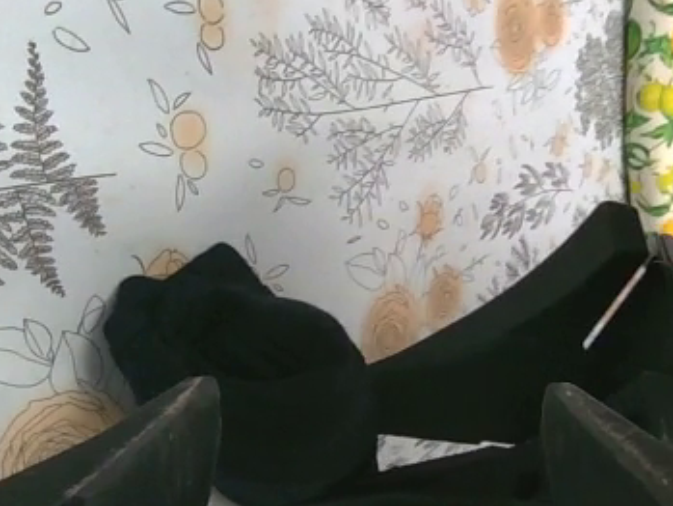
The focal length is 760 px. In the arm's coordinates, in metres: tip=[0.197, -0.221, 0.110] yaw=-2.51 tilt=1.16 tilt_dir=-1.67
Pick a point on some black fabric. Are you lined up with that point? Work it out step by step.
Black fabric: at (288, 367)
Going straight down, the gripper lands at: (92, 351)
Gap right in the image ~ 0.022 m
Gap up in the image ~ -0.002 m
Image right, in the arm's axes = (cos(yaw), sin(yaw)) = (cos(-2.51), sin(-2.51)) = (-0.807, -0.590)
Image up, in the arm's axes = (-sin(yaw), cos(yaw)) = (0.590, -0.807)
Move = gap right * image right + gap up * image up = 0.022 * (-0.807, -0.590) + (-0.002) * (0.590, -0.807) = (-0.019, -0.011) m
Target = tip + move = (0.197, -0.221) + (-0.019, -0.011) = (0.178, -0.232) m
Length of the move = sqrt((-0.019)**2 + (-0.011)**2) = 0.022 m
Lined up (within 0.02 m)? 0.022 >= 0.02, so no
